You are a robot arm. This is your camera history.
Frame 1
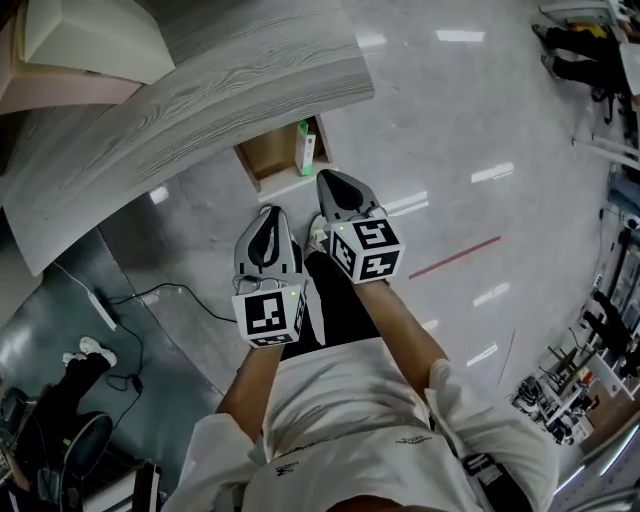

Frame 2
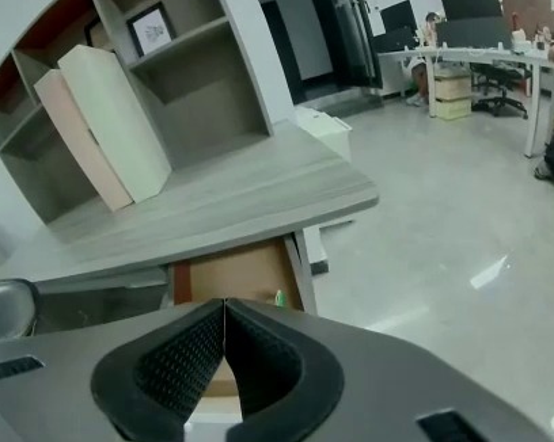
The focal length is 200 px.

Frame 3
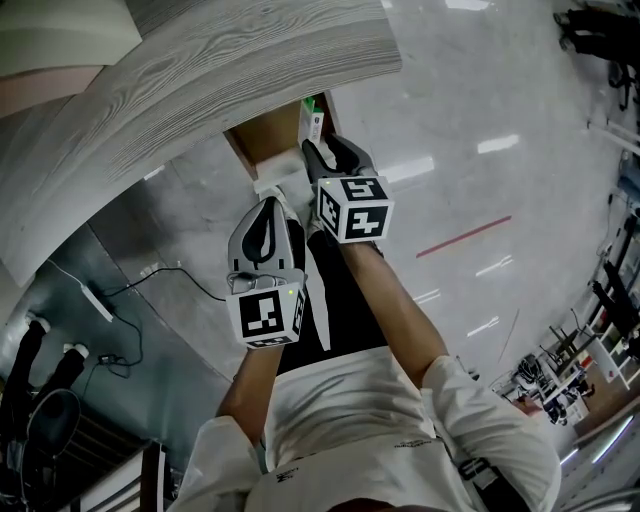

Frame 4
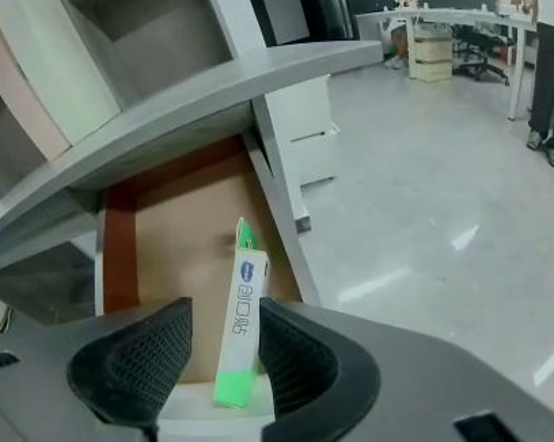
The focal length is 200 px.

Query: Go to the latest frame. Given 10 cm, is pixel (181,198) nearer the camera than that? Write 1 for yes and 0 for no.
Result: 0
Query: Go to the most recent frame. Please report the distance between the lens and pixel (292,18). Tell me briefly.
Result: It's about 240.9 cm away.
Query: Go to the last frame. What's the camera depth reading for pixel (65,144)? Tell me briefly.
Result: About 22.7 cm from the camera.
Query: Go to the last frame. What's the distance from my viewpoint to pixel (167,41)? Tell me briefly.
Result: Maybe 33.4 cm.
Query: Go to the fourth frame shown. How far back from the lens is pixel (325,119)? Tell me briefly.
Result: Roughly 86.5 cm from the viewpoint.
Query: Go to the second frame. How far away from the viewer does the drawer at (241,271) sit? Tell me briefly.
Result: Around 34.5 cm.
